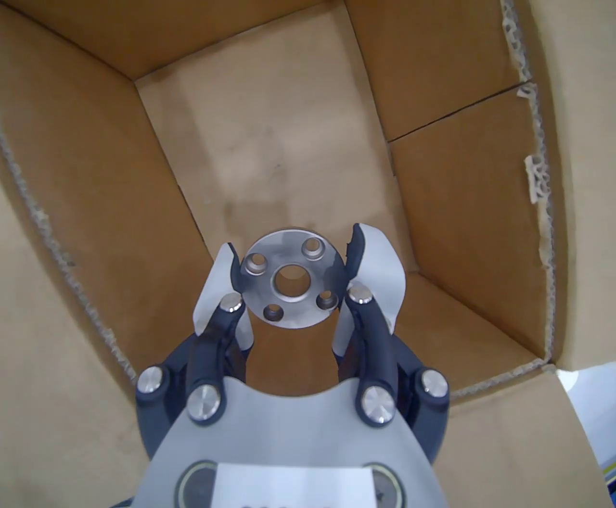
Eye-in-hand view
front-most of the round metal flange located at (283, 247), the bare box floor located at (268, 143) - The round metal flange.
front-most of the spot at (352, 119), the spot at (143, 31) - The spot at (143, 31).
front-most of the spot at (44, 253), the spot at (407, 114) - The spot at (44, 253).
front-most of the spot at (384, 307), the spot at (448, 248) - The spot at (384, 307).
